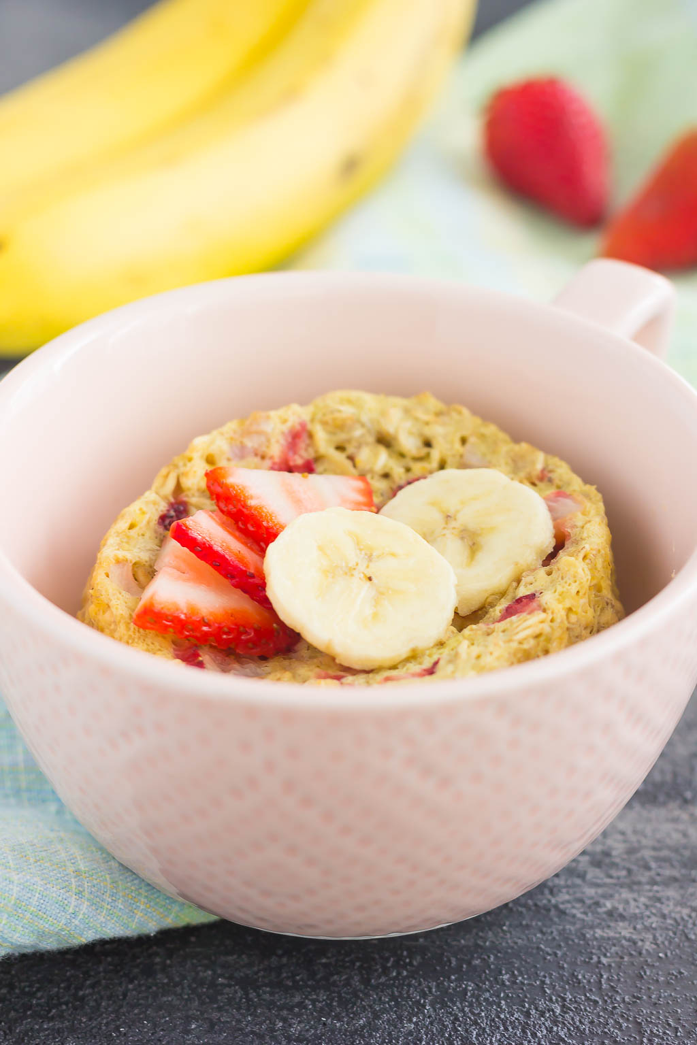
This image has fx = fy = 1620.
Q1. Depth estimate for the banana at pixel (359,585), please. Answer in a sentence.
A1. The banana at pixel (359,585) has a depth from the camera of 0.243 metres.

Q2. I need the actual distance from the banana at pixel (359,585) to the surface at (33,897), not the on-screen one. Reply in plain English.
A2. Straight-line distance, the banana at pixel (359,585) to the surface at (33,897): 0.068 metres.

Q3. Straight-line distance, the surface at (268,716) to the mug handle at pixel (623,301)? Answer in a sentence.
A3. The estimated distance from the mug handle at pixel (623,301) to the surface at (268,716) is 0.121 metres.

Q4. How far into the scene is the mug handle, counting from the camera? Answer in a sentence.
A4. The z-distance from the camera to the mug handle is 0.287 metres.

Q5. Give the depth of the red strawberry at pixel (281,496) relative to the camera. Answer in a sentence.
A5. The range from the camera to the red strawberry at pixel (281,496) is 0.257 metres.

